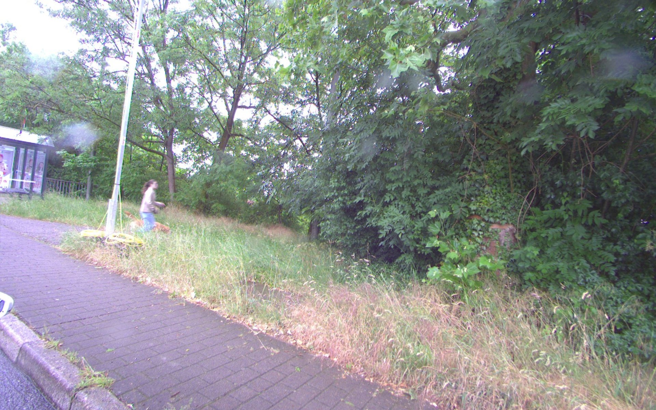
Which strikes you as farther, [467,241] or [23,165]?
[23,165]

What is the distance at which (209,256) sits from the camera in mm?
6897

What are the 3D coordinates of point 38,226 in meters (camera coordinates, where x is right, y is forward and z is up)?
(-7.82, 9.05, -0.30)

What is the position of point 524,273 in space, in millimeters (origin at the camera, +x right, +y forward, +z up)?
(2245, 3888, -659)

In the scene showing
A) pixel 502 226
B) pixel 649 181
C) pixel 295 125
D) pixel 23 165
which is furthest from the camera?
pixel 23 165

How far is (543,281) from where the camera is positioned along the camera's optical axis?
3.72m

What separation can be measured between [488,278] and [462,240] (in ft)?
1.99

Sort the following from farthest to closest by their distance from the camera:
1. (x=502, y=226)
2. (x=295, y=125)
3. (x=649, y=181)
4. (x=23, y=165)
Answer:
1. (x=23, y=165)
2. (x=295, y=125)
3. (x=502, y=226)
4. (x=649, y=181)

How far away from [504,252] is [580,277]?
2.52 feet

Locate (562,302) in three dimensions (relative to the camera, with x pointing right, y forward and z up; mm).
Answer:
(2416, 3497, -881)

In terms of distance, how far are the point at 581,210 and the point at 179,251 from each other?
19.4 feet

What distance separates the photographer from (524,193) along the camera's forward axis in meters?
4.14

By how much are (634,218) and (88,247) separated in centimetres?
765

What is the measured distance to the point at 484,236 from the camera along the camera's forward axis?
4146 mm

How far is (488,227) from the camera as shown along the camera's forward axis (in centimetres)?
414

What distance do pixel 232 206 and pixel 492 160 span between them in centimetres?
1391

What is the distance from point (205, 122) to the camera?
54.0 feet

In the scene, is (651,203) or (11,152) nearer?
(651,203)

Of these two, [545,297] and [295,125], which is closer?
[545,297]

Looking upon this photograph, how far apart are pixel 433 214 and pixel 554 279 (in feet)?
4.75

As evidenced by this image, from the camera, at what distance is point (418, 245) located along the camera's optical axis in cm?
460

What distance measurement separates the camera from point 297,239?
13.8 m

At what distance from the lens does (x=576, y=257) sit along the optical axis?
3.63 m
